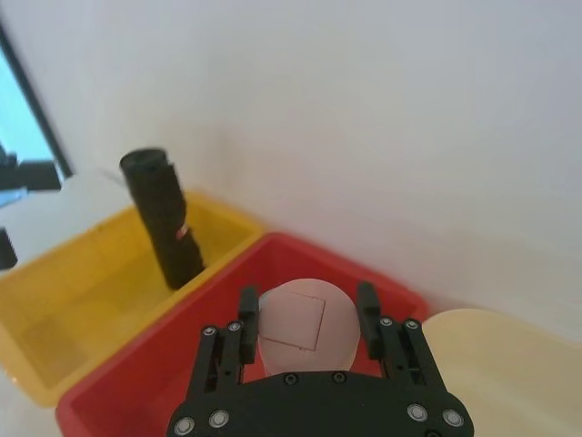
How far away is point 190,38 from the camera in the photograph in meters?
0.327

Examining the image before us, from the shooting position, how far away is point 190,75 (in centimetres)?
35.2

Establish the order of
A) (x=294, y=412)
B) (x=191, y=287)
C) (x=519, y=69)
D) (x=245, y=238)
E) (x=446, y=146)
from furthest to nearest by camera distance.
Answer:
1. (x=245, y=238)
2. (x=191, y=287)
3. (x=446, y=146)
4. (x=519, y=69)
5. (x=294, y=412)

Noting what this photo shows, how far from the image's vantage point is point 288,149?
1.041 ft

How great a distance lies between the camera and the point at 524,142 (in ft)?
0.608

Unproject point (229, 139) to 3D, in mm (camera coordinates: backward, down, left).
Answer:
(-363, -80, 59)

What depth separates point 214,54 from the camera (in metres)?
0.318

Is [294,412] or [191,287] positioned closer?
[294,412]

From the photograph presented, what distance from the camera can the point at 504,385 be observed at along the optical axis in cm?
25.2

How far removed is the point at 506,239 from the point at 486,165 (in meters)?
0.052

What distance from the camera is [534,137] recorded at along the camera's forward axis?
0.181 meters

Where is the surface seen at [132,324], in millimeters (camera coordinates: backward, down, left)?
(-343, 102, 150)

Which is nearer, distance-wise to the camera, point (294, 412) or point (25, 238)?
point (294, 412)

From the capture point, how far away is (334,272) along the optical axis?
1.007 ft

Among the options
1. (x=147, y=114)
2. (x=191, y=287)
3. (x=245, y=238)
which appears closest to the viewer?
(x=191, y=287)

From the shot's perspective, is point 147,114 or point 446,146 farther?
point 147,114

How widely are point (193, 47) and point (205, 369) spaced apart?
299mm

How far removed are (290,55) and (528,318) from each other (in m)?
0.251

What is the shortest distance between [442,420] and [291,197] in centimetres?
26.3

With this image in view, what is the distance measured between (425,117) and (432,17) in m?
0.056

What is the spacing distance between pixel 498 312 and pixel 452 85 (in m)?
0.164

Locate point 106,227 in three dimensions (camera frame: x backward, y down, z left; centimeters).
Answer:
(-38.1, 0.9, 19.3)

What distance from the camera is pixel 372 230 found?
30.4 centimetres
